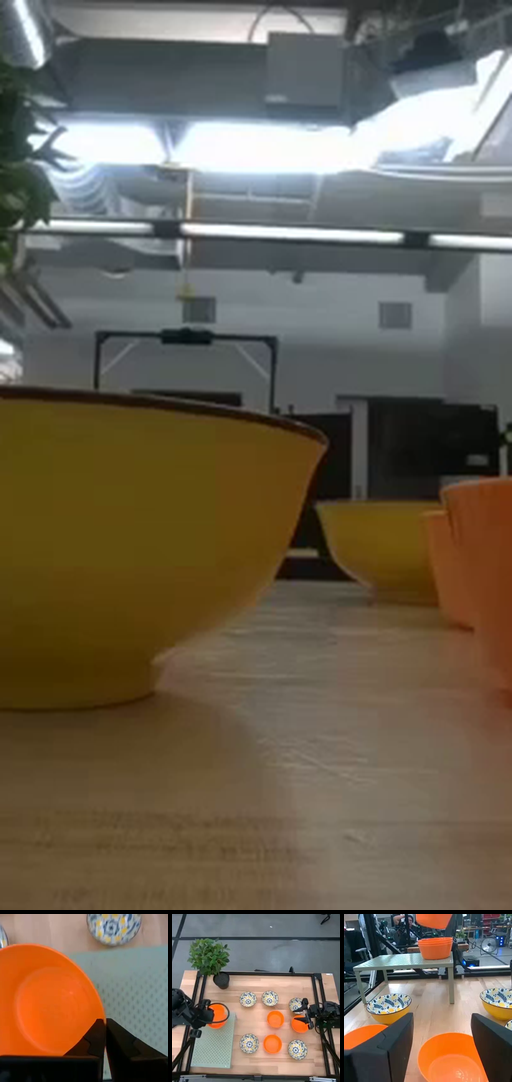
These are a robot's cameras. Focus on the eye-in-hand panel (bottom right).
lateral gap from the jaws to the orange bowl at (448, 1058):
Right by 2.9 centimetres.
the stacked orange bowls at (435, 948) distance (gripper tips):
40.5 centimetres.
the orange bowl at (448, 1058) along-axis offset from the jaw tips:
13.0 centimetres.
